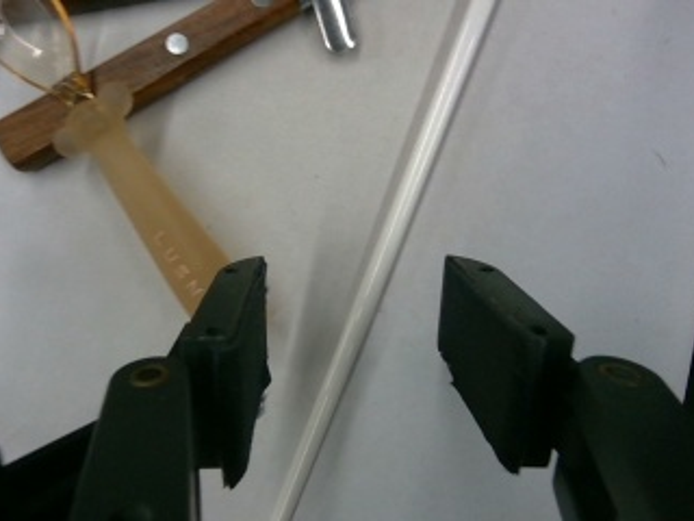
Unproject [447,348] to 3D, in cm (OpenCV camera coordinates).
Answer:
(2.2, 1.9, 10.3)

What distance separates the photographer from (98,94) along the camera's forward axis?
0.123 meters

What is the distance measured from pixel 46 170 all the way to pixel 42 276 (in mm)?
33

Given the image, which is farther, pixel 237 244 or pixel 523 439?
pixel 237 244

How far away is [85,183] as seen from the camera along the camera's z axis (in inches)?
5.51

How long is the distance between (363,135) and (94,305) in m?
0.096

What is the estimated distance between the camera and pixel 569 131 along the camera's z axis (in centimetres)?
14.2

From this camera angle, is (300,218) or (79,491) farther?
(300,218)

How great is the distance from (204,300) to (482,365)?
0.168 ft

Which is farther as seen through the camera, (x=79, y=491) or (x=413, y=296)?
(x=413, y=296)

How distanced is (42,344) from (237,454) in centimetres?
9.9

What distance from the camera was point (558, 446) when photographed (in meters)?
0.073

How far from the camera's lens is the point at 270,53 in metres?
0.143

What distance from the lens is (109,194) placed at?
0.140 meters

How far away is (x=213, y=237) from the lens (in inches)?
5.48

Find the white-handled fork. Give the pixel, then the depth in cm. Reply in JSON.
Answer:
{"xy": [389, 250], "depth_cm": 13.9}

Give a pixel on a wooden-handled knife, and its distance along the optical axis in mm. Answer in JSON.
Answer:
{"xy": [150, 66], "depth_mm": 131}

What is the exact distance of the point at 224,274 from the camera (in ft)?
0.303

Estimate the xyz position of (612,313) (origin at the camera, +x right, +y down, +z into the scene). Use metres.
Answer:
(0.075, 0.015, 0.139)

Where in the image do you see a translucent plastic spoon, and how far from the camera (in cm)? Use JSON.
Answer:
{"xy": [144, 185], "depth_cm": 12.4}
